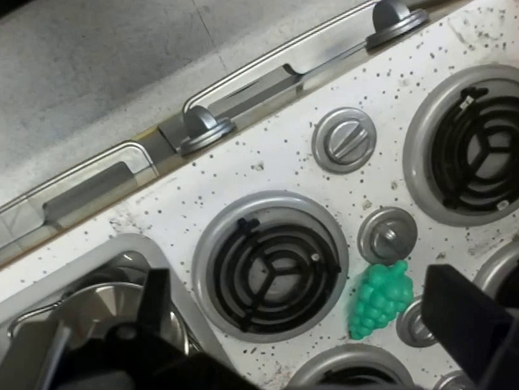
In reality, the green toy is 5.2 cm wide.
